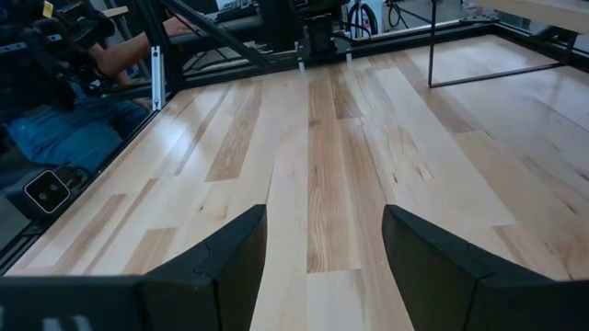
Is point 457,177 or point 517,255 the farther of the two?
point 457,177

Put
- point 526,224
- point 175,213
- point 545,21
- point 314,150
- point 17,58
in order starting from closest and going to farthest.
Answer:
point 545,21
point 526,224
point 175,213
point 314,150
point 17,58

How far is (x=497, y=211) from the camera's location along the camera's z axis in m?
0.256

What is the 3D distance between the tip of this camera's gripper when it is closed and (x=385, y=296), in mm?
139

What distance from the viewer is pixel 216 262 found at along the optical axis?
64 mm

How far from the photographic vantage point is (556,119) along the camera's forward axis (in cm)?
34.6

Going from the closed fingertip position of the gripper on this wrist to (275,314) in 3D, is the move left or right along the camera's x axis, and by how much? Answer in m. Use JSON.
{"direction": "left", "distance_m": 0.027}

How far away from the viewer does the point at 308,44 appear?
2.364ft

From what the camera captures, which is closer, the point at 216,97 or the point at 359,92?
the point at 359,92

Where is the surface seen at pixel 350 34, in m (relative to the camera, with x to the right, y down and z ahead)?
(0.131, -0.331, 0.739)

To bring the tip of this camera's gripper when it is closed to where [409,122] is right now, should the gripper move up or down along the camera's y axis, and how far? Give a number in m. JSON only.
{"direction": "up", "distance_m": 0.079}

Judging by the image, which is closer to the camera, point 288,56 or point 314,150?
point 314,150

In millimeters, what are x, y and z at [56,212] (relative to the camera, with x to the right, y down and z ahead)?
(-303, 57, 370)

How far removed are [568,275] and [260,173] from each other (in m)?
0.295

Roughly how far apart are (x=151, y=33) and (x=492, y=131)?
683 millimetres

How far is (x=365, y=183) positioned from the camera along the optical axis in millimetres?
318

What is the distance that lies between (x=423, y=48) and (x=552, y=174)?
0.456 metres

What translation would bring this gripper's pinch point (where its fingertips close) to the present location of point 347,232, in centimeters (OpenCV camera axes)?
(3.4, 4.0, 16.0)

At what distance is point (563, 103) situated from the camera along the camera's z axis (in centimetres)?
37.0

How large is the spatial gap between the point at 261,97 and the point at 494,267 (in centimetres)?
56.1

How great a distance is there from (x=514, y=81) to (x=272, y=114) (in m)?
0.378

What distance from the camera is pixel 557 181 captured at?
0.884 feet

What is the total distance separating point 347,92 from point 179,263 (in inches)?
19.65

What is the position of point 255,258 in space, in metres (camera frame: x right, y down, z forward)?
(-0.012, 0.027, 0.088)

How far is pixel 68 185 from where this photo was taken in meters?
0.402

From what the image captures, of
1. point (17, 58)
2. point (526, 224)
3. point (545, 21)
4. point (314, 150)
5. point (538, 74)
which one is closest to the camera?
point (545, 21)

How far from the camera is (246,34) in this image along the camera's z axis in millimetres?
1049
